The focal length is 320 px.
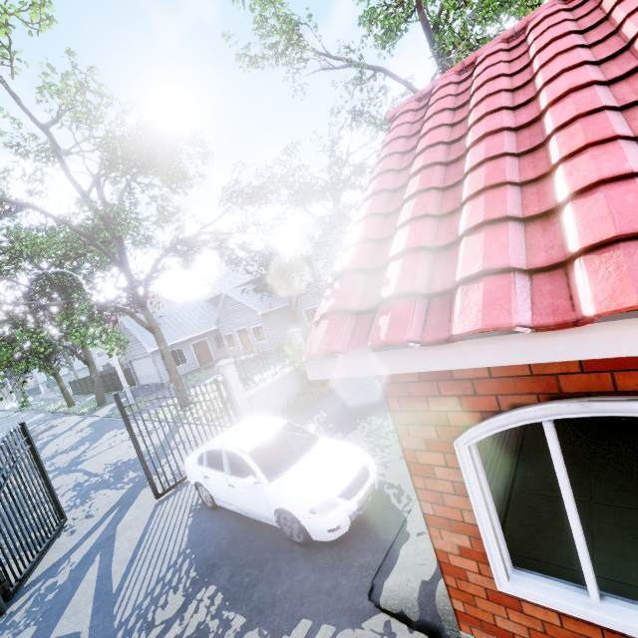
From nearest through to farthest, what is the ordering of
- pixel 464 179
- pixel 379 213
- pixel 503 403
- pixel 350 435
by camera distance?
pixel 503 403, pixel 464 179, pixel 379 213, pixel 350 435

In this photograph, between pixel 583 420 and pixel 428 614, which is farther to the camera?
pixel 583 420

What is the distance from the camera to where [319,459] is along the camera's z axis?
564 cm

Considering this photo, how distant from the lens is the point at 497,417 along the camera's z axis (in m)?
2.19

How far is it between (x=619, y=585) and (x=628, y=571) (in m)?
0.19

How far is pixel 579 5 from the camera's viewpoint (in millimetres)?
3168

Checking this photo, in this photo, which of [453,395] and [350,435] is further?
[350,435]

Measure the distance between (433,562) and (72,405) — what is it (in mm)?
41647

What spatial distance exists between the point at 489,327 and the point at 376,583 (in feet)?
13.7

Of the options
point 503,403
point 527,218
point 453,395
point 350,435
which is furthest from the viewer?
point 350,435

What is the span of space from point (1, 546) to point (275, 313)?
19305mm

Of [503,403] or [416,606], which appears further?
[416,606]

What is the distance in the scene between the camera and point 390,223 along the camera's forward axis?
115 inches

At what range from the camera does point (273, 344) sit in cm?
2405

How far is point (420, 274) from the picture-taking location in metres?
2.14

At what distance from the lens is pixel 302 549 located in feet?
16.4

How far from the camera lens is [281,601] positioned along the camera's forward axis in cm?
427

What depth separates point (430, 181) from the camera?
9.04 feet

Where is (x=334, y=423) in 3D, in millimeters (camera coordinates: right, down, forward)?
(442, 2982, 9133)

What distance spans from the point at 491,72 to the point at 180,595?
8.01 metres

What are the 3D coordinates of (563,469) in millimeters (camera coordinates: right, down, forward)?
(1590, 975, 2072)

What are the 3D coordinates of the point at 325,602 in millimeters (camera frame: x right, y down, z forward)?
(82, 3605, 4055)

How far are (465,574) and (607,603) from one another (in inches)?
38.2
